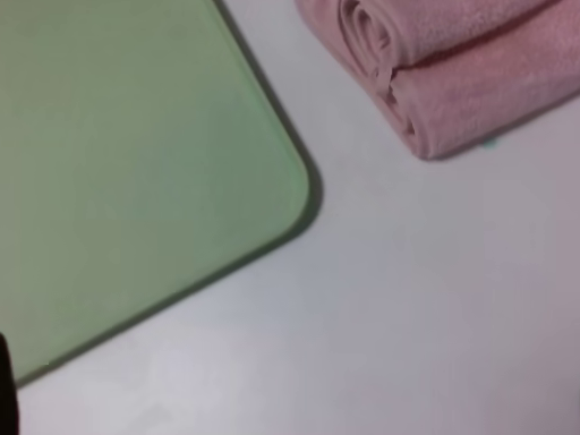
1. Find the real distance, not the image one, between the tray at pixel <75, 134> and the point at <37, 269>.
92 millimeters
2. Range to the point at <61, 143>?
457 millimeters
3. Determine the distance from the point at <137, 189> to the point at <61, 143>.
67 millimeters
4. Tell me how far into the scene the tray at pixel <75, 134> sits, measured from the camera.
456 millimeters
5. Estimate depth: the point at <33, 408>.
416 millimeters
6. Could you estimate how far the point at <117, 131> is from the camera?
450 millimeters
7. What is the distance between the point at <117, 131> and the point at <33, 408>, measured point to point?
179 millimeters
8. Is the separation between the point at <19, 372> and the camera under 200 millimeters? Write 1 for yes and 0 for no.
0
